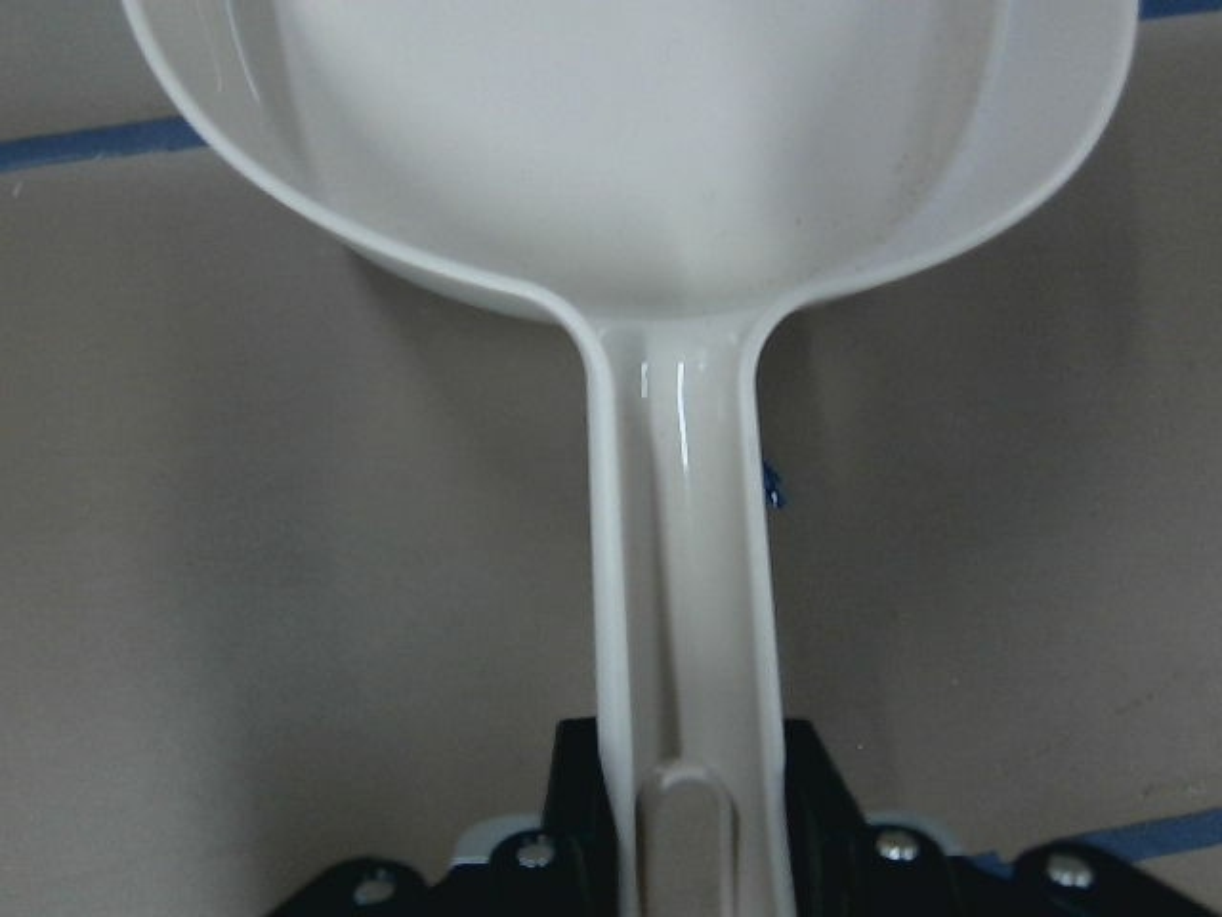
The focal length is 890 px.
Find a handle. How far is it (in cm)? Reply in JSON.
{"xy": [690, 686], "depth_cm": 15.1}
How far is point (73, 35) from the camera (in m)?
0.25
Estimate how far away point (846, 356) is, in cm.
24.9
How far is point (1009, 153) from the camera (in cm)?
20.0
